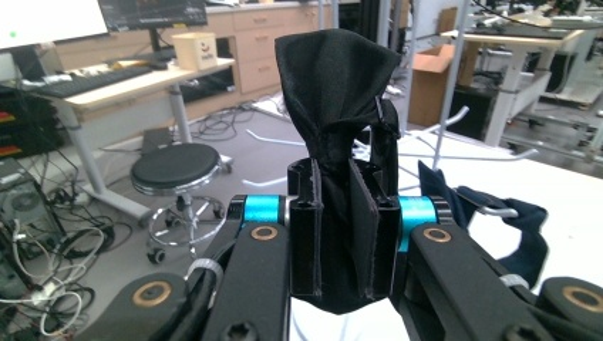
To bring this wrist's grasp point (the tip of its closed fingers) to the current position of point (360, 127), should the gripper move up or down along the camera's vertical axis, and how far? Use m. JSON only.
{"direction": "up", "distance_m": 0.021}

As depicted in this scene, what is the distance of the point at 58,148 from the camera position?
220.3cm

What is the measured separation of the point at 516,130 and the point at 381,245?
2.616 m

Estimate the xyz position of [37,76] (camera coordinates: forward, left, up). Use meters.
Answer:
(1.260, 1.086, 0.388)

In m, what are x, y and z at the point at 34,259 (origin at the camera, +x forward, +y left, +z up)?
(1.254, 1.093, -0.365)

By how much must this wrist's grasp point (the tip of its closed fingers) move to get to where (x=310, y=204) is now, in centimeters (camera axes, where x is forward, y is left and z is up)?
(-3.2, 0.7, -0.1)

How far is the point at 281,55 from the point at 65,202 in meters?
1.937

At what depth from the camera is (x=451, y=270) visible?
0.059m

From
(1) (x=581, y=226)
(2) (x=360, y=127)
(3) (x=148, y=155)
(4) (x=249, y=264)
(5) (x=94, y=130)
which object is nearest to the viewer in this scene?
(4) (x=249, y=264)

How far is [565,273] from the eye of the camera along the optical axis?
384 millimetres

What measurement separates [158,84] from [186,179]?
1.544ft

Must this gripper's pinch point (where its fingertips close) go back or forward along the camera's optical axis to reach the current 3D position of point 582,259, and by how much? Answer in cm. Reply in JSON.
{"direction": "forward", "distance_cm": 29.1}

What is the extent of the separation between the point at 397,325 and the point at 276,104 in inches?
103.07

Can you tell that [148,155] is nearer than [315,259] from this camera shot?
No

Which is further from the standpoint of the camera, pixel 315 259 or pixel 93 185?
pixel 93 185

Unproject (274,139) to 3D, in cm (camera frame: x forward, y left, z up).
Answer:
(225.8, 20.4, 22.2)

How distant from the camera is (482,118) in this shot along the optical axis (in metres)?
2.011

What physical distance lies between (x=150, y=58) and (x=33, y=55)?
445mm

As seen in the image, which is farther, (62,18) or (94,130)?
(94,130)

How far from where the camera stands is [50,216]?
129.6cm

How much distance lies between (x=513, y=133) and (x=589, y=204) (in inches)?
76.00

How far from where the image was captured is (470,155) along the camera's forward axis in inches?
25.97

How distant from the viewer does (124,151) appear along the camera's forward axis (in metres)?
2.171

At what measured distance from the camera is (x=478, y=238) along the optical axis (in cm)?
44.1

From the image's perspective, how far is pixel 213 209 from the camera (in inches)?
57.60

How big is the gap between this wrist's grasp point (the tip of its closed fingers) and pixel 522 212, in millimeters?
159

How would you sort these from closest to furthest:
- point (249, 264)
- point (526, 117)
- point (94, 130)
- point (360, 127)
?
point (249, 264), point (360, 127), point (94, 130), point (526, 117)
